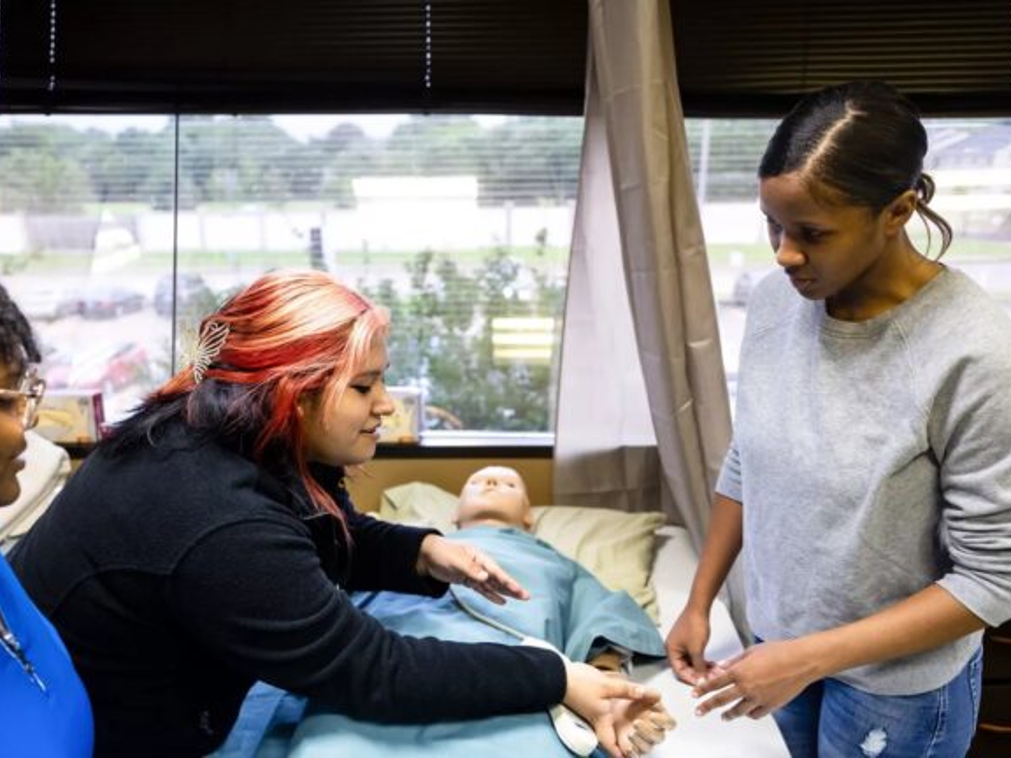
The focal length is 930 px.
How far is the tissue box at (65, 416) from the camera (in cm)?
240.4
